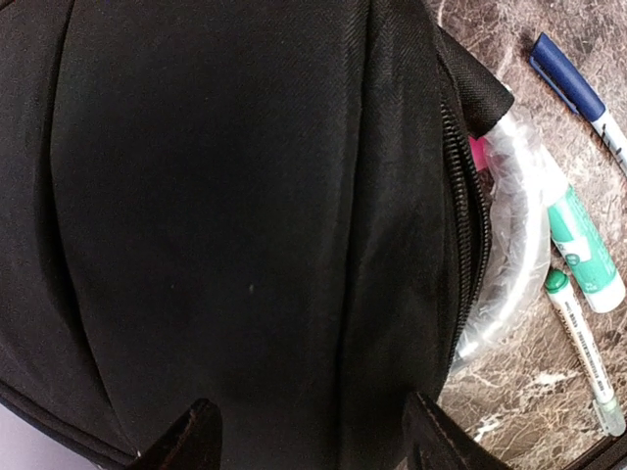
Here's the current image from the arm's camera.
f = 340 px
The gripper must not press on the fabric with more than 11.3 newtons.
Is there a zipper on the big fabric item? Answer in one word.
Yes

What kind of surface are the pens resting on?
The pens are resting on a brown surface with a marbled pattern.

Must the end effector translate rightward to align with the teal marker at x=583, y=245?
yes

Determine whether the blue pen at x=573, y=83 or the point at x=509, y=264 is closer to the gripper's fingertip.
the point at x=509, y=264

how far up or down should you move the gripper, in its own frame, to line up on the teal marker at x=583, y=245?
up by 42 mm

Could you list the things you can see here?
I can see a black fabric bag with a zipper, some clear plastic, a blue-capped marker, a green-capped marker and a teal and white tube.

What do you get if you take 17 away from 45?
28

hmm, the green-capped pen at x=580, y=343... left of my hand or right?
right

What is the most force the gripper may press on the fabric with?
11.3 newtons

